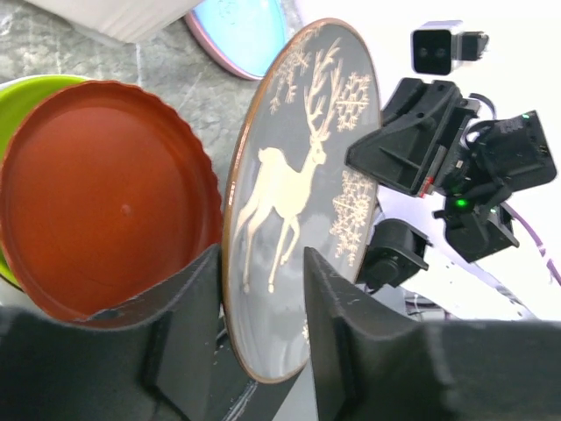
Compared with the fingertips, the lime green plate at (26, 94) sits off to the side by 5.6 inches to the left.
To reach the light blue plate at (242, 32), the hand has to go left.
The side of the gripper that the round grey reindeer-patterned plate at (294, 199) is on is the right.
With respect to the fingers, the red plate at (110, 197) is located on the left.
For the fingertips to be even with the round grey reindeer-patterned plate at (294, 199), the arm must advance 2.2 inches.
